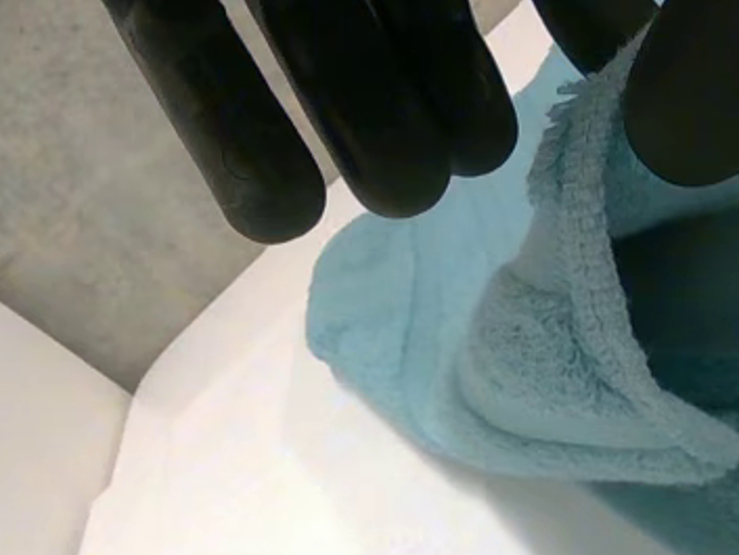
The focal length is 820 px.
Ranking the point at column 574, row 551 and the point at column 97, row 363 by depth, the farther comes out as the point at column 97, row 363.
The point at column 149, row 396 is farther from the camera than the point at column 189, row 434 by 137mm.
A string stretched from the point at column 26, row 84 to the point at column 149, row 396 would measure 251mm.
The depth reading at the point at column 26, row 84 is 641mm.
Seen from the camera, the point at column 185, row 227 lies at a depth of 697mm.
